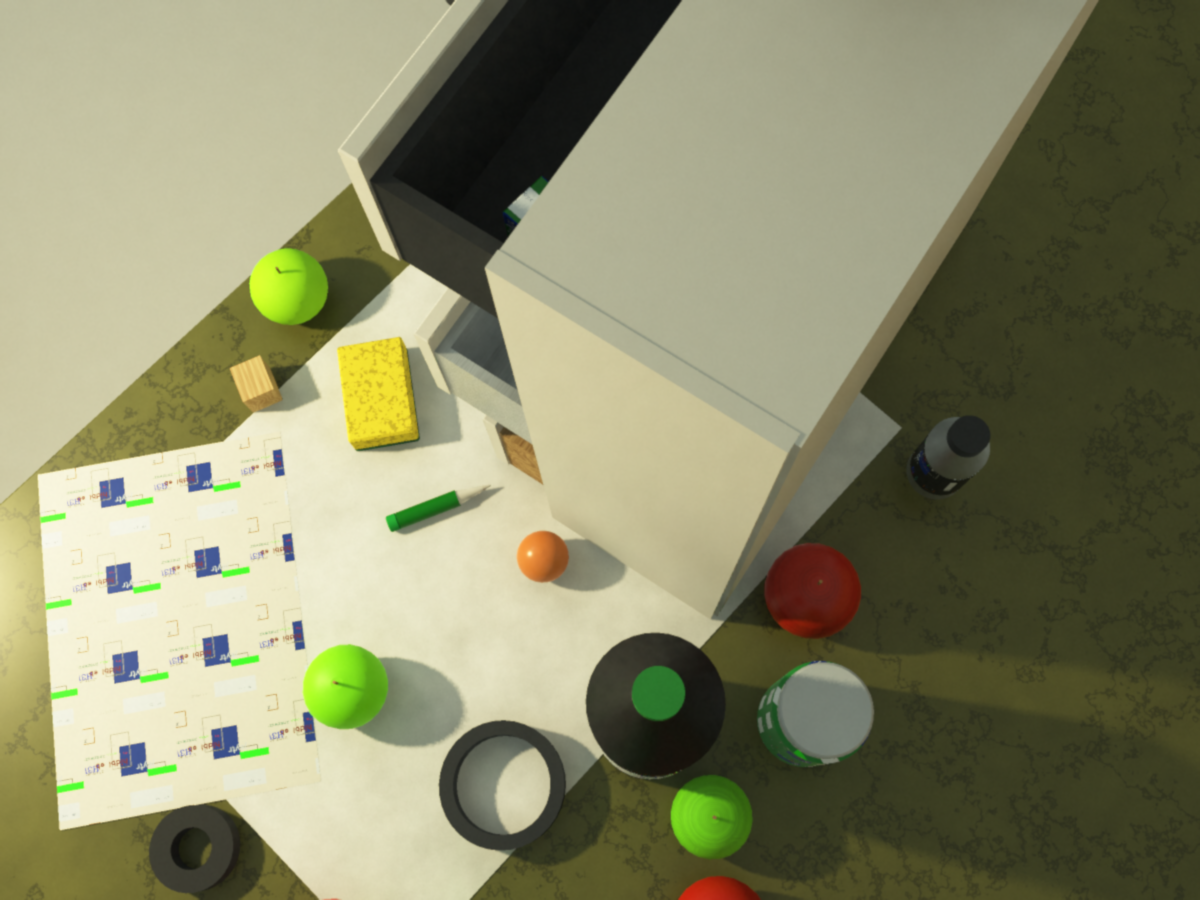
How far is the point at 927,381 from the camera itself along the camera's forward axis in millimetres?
1083

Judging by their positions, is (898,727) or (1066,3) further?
(898,727)

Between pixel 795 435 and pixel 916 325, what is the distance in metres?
0.60

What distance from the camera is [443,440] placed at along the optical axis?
1.08m

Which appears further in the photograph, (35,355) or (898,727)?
(35,355)

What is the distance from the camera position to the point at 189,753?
101.1cm

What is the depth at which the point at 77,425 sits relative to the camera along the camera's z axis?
2013mm

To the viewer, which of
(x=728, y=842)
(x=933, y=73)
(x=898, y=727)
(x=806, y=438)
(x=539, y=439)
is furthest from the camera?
(x=898, y=727)

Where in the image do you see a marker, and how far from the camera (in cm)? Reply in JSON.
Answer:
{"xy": [431, 507], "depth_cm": 104.7}

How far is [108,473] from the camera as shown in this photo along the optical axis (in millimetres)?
1075

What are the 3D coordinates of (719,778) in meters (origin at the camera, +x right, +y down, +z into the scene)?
(0.092, 0.252, 0.960)

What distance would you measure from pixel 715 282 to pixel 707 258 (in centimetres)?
1.2

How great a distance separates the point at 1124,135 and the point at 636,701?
30.00 inches

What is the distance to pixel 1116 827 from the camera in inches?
38.66

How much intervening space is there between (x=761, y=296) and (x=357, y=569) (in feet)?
1.94

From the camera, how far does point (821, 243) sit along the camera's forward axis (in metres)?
0.56

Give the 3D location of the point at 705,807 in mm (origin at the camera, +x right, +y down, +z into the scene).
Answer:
(79, 268, 938)

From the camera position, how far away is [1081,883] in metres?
0.97
